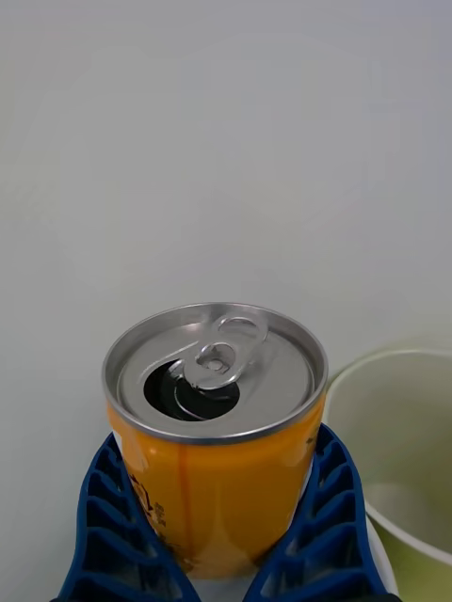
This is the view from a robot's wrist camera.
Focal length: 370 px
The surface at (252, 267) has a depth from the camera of 0.276 meters.
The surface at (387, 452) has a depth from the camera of 0.443 meters.
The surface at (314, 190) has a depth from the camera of 0.274 meters.
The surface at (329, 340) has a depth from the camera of 0.352 meters.
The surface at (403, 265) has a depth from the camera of 0.356 meters.
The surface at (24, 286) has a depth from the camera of 0.208 meters.
